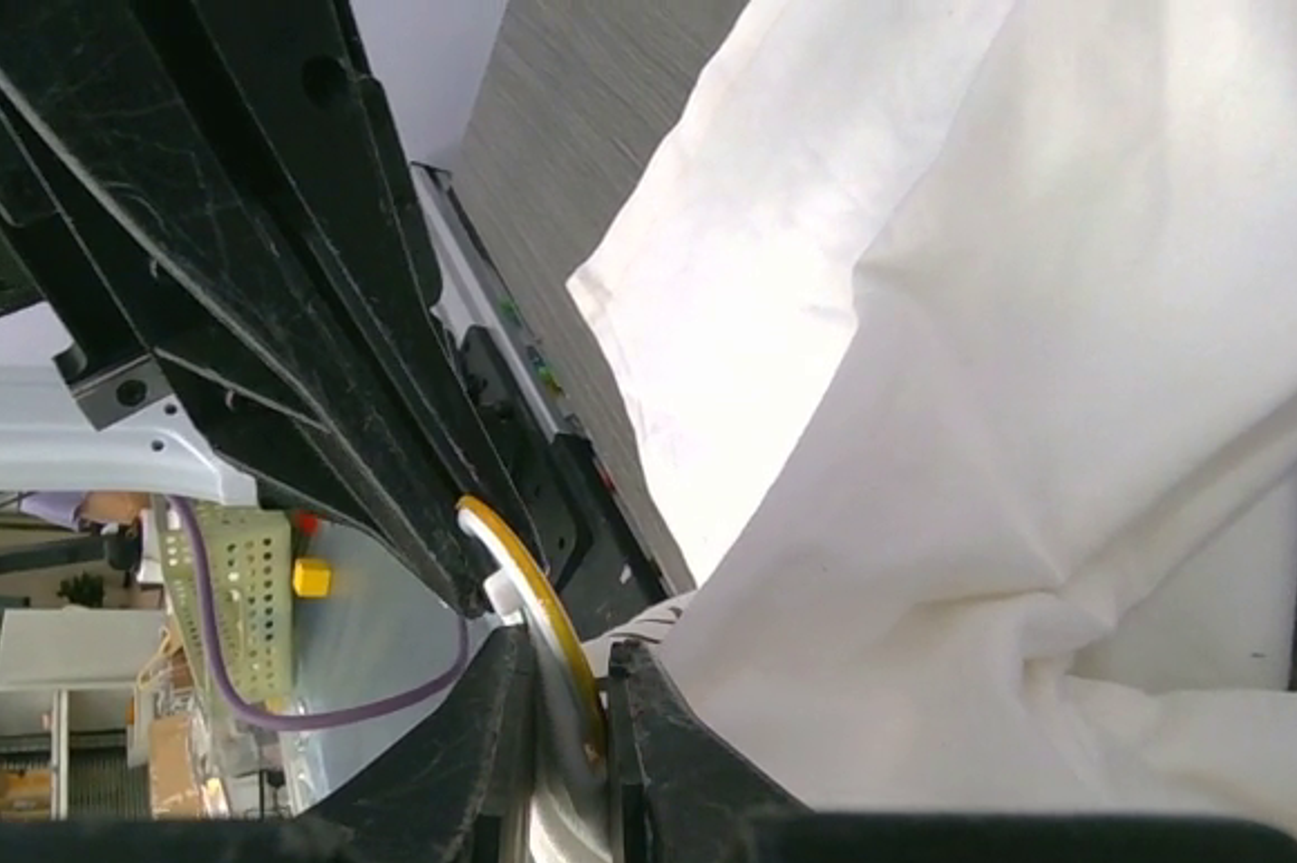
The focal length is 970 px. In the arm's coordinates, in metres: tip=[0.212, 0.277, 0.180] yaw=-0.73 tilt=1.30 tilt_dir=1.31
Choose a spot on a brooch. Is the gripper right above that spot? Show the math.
Brooch: pixel (542, 609)
Where the gripper would land: (1122, 664)
Error right in the picture ≈ 0.009 m (measured in the arm's xy plane; from this camera angle, the point appears left of the landing spot)
Error up in the picture ≈ 0.005 m
Picture right, in the arm's axes = (cos(yaw), sin(yaw)) = (cos(-0.73), sin(-0.73)) = (0.745, -0.667)
Picture up, in the arm's axes = (-sin(yaw), cos(yaw)) = (0.667, 0.745)
Move = error right · picture right + error up · picture up = 0.009 · (0.745, -0.667) + 0.005 · (0.667, 0.745) = (0.010, -0.002) m
Target = tip + move = (0.212, 0.277) + (0.010, -0.002) = (0.222, 0.275) m
Length of the move = √(0.010² + (-0.002)²) = 0.010 m
Lined up (within 0.02 m)? 0.010 < 0.02, so yes
